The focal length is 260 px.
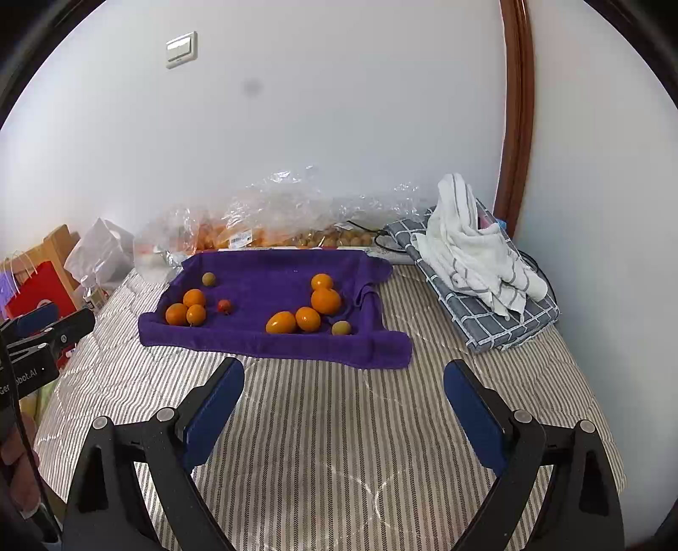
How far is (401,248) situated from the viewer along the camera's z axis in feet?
1.608

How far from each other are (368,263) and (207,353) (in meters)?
0.290

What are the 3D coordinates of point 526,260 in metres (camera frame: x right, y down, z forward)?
(0.434, -0.066, 0.511)

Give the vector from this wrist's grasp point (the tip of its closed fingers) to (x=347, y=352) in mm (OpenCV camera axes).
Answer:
(3, 41, 178)

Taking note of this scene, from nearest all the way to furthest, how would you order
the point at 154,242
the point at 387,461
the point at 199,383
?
the point at 387,461 → the point at 199,383 → the point at 154,242

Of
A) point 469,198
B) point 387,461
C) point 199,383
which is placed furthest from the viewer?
point 469,198

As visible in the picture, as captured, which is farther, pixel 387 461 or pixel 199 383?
pixel 199 383

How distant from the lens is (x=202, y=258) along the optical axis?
0.461m

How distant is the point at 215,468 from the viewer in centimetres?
19.8

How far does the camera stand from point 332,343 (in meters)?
0.304

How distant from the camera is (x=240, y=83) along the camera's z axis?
1.337ft

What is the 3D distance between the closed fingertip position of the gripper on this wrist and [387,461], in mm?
165

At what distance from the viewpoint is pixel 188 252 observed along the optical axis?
47.9 cm

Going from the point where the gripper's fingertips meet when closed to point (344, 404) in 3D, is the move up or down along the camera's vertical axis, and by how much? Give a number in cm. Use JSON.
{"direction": "down", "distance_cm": 9.2}

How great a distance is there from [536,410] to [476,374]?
102 mm

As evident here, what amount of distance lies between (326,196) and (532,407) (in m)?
0.508

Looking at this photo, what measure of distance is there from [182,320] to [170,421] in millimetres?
341

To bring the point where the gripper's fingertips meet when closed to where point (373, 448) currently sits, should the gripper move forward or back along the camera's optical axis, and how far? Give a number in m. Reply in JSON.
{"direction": "forward", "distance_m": 0.099}

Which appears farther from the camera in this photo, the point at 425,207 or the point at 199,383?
the point at 425,207

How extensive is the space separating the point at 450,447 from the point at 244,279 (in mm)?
413

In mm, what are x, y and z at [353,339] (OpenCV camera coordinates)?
(10, 59, 301)

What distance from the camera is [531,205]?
19.38 inches

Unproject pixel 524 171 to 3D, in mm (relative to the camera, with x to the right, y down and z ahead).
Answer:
(443, -287, 480)

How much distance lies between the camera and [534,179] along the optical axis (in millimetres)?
461

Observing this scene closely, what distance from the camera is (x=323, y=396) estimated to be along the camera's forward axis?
11.04 inches

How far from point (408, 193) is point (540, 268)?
360mm
